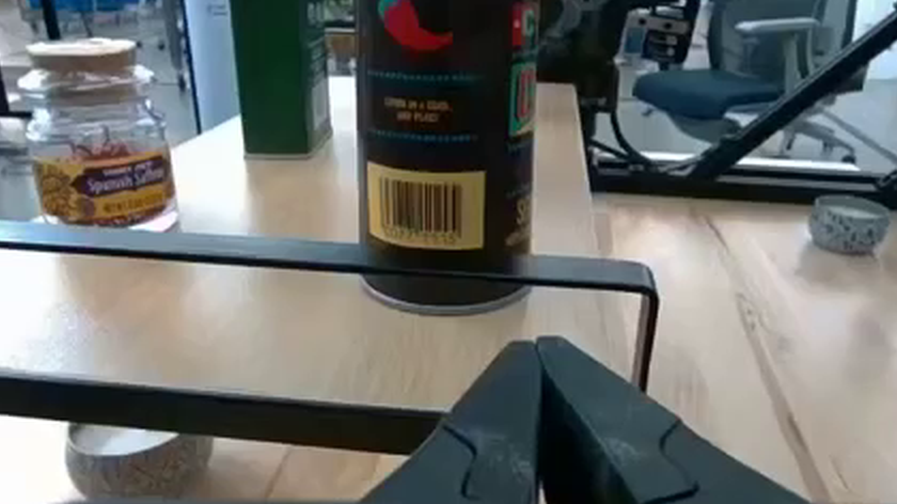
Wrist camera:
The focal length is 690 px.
Starting from the current fingertip position, how should the arm move in the gripper frame to reach the jar at x=97, y=133? Roughly is fine. Spell it out.
Answer: Six inches left, zero inches up and seven inches forward
